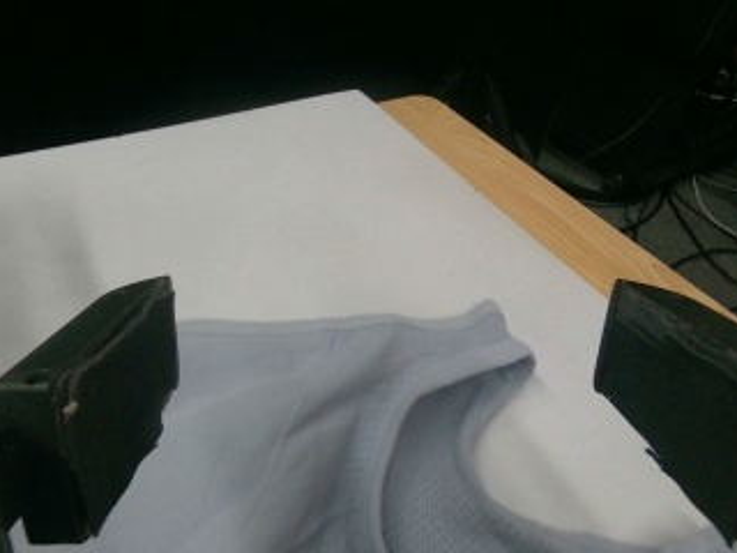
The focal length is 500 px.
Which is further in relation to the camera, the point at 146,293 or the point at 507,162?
the point at 507,162

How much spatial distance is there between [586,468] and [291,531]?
15.5cm

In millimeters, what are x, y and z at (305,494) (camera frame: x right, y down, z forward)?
(-25, 85, 194)

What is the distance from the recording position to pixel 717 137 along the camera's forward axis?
5.410ft

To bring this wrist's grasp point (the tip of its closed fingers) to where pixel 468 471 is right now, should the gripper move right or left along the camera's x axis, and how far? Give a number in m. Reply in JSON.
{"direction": "right", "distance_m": 0.044}

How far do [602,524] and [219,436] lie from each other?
0.18 metres

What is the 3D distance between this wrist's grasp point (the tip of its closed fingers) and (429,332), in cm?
16.0

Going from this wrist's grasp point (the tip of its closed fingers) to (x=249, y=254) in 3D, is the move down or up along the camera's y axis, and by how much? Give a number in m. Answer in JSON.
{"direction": "up", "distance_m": 0.024}

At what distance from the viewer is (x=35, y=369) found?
61 mm

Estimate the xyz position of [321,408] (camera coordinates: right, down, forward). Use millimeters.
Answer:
(-21, 57, 215)

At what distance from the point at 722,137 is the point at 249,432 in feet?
6.36

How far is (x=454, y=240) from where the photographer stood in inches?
14.75

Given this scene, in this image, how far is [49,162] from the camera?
394 millimetres

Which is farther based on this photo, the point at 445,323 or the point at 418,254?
the point at 418,254

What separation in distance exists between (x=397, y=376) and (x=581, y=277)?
8.50 inches

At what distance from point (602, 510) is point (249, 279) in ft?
0.77

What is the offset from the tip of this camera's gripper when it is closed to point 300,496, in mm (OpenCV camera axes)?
(-28, 77, 79)

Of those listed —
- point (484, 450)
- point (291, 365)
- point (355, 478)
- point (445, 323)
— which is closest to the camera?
point (355, 478)

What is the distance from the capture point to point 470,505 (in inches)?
8.72

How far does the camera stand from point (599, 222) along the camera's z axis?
440 millimetres

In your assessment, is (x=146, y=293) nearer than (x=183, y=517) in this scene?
Yes

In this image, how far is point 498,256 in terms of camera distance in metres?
0.37

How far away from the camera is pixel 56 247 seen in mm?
329

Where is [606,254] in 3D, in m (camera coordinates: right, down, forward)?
(0.189, -0.017, 0.411)

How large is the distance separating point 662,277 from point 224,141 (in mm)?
378

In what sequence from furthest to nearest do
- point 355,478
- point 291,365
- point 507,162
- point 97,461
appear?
point 507,162, point 291,365, point 355,478, point 97,461

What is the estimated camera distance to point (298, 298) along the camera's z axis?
32.0 centimetres
